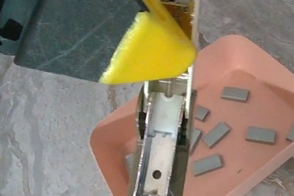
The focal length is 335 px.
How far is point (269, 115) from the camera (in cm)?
31.9
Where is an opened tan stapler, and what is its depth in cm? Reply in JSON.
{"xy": [164, 138], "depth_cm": 15.9}
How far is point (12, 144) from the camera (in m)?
0.383
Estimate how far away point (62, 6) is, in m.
0.119
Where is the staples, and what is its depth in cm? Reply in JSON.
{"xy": [261, 133], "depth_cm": 30.5}
